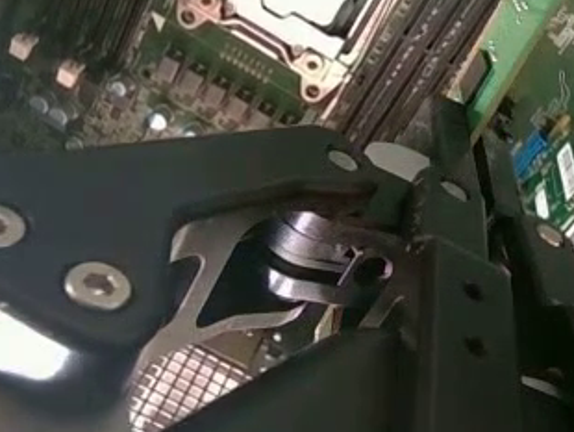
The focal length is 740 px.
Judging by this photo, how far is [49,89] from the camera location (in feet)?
1.073

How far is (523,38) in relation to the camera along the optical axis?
6.05 inches

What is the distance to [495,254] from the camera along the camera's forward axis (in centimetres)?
12.7

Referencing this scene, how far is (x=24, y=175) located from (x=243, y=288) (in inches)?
1.43

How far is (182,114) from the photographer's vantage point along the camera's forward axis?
1.039ft

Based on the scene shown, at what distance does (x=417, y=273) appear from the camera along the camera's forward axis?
0.097 meters

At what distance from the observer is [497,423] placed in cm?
7.4

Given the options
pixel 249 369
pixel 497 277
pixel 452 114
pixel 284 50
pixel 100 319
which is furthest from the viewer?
pixel 249 369

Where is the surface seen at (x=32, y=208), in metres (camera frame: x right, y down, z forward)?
(-0.027, -0.001, 0.085)

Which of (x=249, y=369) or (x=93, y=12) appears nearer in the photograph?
(x=93, y=12)

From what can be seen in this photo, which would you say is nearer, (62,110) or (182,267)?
(182,267)

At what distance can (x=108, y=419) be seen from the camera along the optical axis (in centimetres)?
7.9

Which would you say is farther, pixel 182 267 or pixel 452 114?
pixel 452 114

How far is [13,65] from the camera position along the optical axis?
12.83 inches

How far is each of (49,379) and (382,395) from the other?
0.034m

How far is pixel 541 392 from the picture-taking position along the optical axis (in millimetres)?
95

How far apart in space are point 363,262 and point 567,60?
0.184 meters

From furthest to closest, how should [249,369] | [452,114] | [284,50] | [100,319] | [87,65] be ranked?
[249,369] → [87,65] → [284,50] → [452,114] → [100,319]

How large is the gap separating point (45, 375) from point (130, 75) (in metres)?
0.252

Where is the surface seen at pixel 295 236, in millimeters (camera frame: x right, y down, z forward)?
(2, 3, 115)

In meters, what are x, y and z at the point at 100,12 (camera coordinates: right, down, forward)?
(-0.072, -0.081, 0.301)

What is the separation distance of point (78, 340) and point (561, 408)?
0.059 m

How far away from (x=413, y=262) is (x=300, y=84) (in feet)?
0.668
